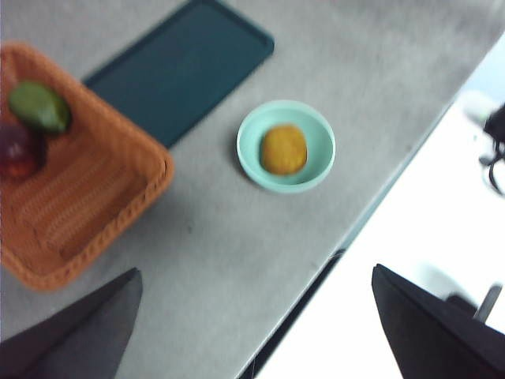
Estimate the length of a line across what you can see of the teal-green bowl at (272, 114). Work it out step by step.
True size ≈ 12.1 cm
Edge pixels: (286, 100), (286, 193)
Apparent size = 193 - 100 = 93 px
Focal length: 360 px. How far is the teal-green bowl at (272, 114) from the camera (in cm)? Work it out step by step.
Distance from the camera = focal length * true size / apparent size = 360 * 12.1 / 93 = 46.8 cm
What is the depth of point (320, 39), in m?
0.567
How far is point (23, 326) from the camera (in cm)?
39.0
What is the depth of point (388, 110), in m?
0.526
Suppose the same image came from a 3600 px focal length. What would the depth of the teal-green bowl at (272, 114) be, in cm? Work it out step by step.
Distance from the camera = focal length * true size / apparent size = 3600 * 12.1 / 93 = 468.4 cm
